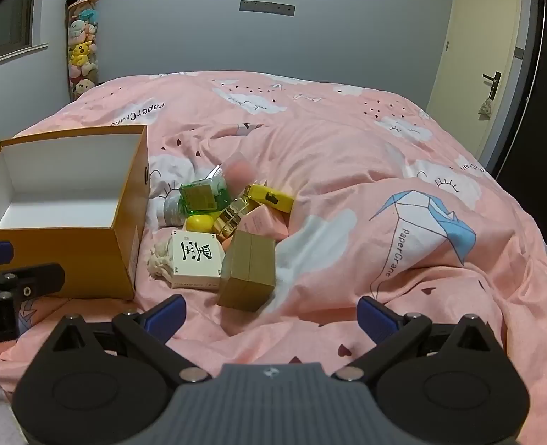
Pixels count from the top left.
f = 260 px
please estimate depth for the gold box @ (x=248, y=272)
Use centimeters.
=> About 23.7 cm.
Distance of the pink bed cover @ (x=348, y=144) from the lens? Use centimeters.
=> Roughly 36.5 cm from the viewpoint.
Tell me if the yellow case @ (x=271, y=197) is beyond 20 cm from the camera.
=> Yes
How far into the scene is the pinkish carton @ (x=263, y=222), counting from the camera? Use centimeters.
=> Depth: 29.5 cm.
I need to know: is the spot at pixel (x=301, y=8) nearer the camera than the spot at pixel (x=366, y=153) is?
=> No
Tell me how far into the scene the spot at pixel (x=178, y=23) sits, measured from the camera. Use centimeters.
=> Roughly 152.7 cm from the viewpoint.
If I'm looking through this camera, how far away is the spot at pixel (x=200, y=55)? Use centimeters.
=> Around 172.8 cm.
